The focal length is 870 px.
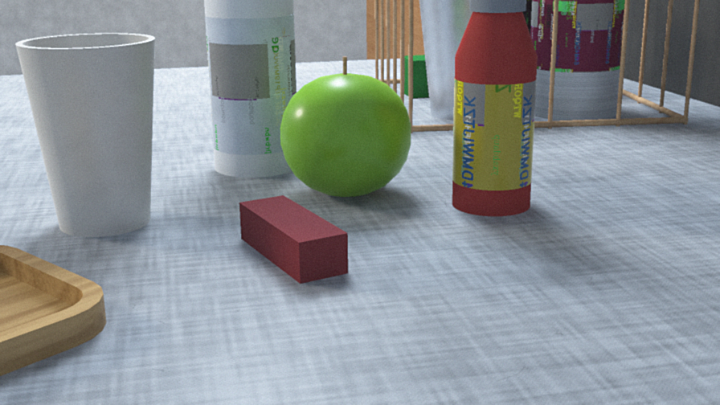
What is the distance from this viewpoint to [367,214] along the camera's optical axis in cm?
48.5

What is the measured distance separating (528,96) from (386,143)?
8.2cm

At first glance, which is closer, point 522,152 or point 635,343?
point 635,343

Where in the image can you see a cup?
[94,127]

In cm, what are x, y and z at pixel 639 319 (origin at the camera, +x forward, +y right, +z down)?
(34.9, 11.2, 4.7)

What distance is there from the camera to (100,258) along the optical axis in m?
0.42

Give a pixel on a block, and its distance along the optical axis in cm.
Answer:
(294, 239), 38.7 cm

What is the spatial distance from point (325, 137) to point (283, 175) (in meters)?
0.09

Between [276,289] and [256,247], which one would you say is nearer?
[276,289]

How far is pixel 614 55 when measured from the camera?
709 mm

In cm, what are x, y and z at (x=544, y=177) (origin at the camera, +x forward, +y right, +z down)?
(55.2, 11.7, -1.6)

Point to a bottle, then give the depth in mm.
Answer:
(494, 111), 460 mm

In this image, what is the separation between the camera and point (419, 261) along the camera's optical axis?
1.357 ft

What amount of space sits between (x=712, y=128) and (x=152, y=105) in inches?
17.62

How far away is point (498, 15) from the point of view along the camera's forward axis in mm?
454

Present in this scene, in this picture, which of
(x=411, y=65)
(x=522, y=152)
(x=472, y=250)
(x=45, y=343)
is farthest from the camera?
(x=411, y=65)

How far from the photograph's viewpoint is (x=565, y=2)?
2.272 feet

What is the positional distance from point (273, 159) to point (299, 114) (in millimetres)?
79

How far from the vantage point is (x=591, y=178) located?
0.55m

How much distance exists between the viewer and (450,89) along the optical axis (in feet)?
2.35
